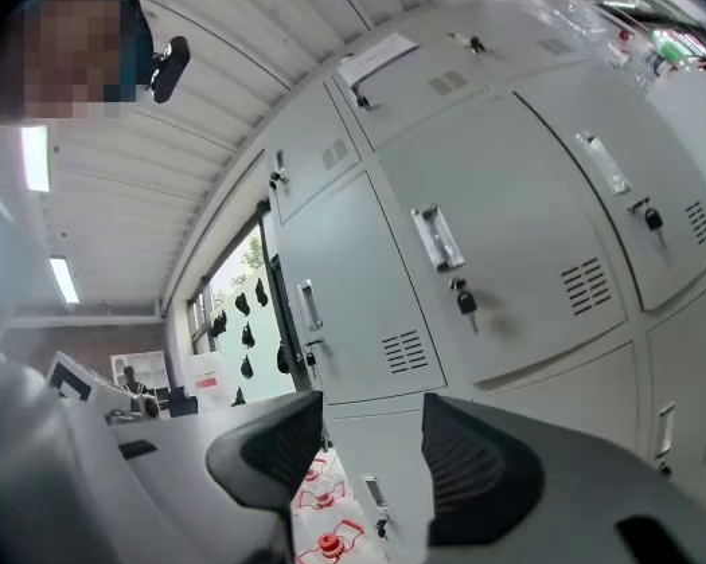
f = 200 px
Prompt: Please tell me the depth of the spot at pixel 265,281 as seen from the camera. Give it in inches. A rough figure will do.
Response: 71 inches from the camera.

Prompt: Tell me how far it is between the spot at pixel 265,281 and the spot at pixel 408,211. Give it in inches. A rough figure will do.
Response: ~68 inches

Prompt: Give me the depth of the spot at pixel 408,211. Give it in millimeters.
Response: About 327 millimeters.

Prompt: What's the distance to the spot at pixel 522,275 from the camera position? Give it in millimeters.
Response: Looks like 218 millimeters.

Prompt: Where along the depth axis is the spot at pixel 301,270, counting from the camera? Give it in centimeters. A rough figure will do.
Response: 46 centimeters from the camera.

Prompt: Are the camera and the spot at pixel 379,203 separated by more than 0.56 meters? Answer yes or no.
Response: No.

